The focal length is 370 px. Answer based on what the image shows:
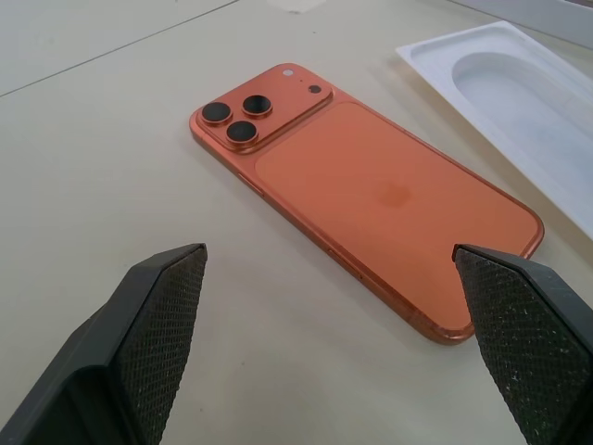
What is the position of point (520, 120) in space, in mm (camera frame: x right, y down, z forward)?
(122, -57, 198)

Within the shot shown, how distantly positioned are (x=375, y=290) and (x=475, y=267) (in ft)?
0.184

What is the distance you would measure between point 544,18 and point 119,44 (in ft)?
0.941

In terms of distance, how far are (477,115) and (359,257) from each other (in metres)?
0.112

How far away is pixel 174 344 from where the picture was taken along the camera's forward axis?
7.7 centimetres

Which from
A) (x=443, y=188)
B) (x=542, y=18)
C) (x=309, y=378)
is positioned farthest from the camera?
(x=542, y=18)

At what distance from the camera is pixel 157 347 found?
6.8 centimetres

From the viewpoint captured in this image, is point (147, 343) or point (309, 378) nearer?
point (147, 343)

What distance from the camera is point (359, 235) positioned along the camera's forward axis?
150 millimetres

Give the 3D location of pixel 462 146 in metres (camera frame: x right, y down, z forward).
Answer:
(0.086, -0.041, 0.190)

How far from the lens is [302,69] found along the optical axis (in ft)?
0.691

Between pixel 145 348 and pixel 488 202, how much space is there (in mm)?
150

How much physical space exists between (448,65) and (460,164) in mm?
77

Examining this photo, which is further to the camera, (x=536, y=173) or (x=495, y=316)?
(x=536, y=173)

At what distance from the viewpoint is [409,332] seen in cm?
13.6

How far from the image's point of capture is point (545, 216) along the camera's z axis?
166 mm

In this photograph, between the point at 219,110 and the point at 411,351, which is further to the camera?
the point at 219,110

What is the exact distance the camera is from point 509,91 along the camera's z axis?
0.696ft

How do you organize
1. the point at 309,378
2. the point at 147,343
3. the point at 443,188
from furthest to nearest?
the point at 443,188 > the point at 309,378 > the point at 147,343

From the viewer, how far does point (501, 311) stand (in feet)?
0.258

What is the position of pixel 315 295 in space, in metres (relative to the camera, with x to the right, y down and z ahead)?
(0.007, 0.028, 0.144)

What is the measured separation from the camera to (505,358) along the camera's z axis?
7.7cm

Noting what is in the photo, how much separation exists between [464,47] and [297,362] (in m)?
0.220
